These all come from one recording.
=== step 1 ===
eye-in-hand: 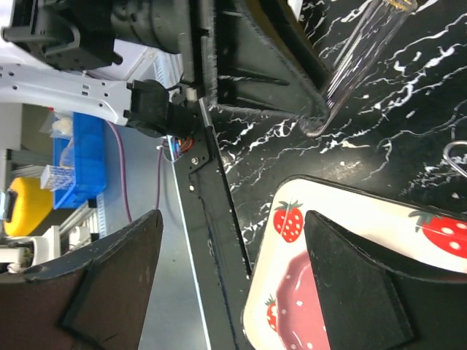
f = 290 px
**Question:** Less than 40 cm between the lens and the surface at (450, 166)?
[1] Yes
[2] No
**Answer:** [1]

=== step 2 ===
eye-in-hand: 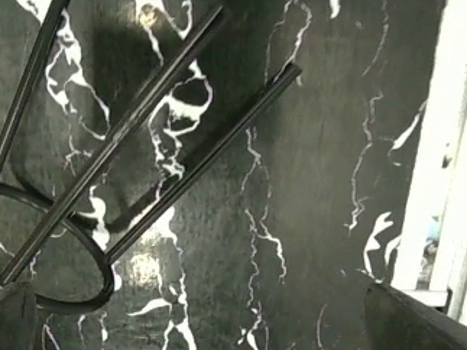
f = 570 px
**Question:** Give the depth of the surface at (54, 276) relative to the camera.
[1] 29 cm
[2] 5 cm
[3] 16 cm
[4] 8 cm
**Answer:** [1]

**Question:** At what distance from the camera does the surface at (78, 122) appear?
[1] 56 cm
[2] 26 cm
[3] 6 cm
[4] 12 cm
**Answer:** [2]

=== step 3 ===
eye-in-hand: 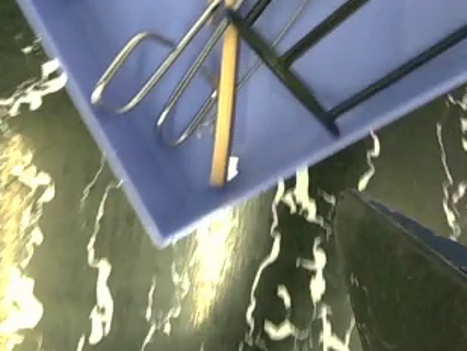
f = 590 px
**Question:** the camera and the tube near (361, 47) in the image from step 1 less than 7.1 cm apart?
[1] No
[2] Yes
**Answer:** [1]

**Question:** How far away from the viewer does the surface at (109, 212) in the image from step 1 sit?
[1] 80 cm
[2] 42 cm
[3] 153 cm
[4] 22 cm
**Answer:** [1]

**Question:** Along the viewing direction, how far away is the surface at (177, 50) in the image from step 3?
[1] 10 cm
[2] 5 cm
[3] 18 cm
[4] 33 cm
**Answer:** [4]

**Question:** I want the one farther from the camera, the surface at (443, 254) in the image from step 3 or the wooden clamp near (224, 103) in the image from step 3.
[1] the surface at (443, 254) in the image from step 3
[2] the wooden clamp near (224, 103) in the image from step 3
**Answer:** [2]

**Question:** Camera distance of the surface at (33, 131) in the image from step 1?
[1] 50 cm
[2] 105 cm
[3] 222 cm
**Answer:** [3]

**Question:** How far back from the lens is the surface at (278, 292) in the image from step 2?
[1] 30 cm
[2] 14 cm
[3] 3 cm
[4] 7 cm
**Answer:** [1]

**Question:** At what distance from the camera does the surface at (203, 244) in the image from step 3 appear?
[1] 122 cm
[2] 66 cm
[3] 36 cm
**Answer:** [3]

